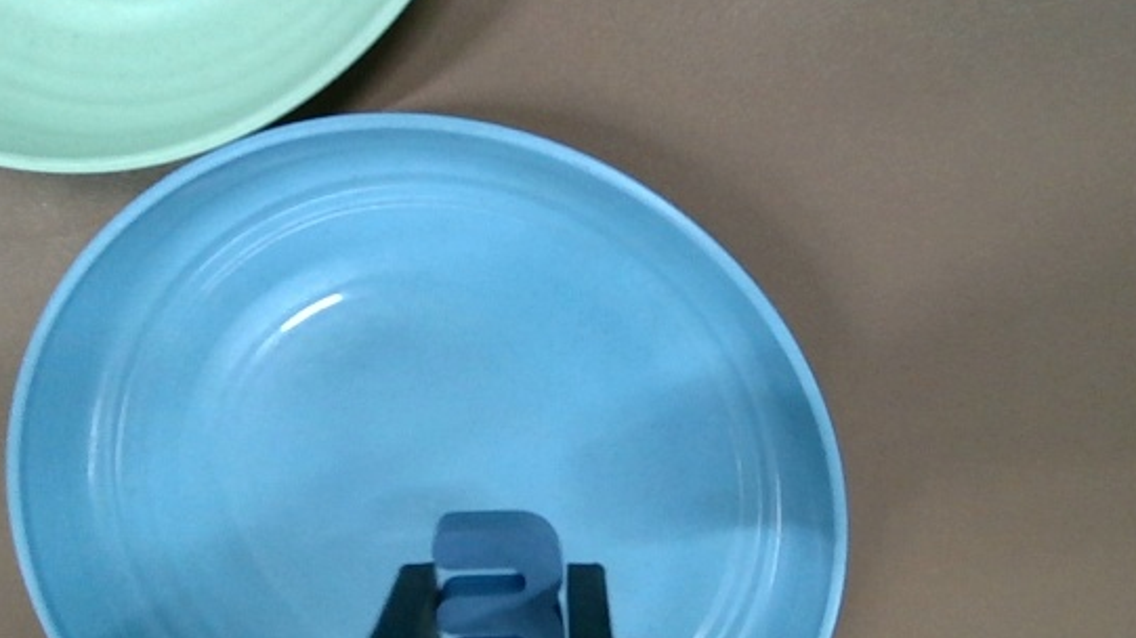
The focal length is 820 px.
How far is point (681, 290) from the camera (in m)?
0.184
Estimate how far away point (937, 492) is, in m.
0.204
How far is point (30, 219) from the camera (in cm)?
20.8
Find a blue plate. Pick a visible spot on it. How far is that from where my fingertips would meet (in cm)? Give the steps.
Where the fingertips would meet: pixel (501, 605), depth: about 16.4 cm
Blue plate: pixel (370, 326), depth: about 20.1 cm
Forward = object depth - fingertip depth = 20.1 - 16.4 = 3.7 cm
Right of the fingertips: about -3.5 cm
Down from the fingertips: about -5.6 cm
Straight-line distance = sqrt(forward^2 + right^2 + down^2) = sqrt(3.7^2 + (-3.5)^2 + (-5.6)^2) = 7.6 cm
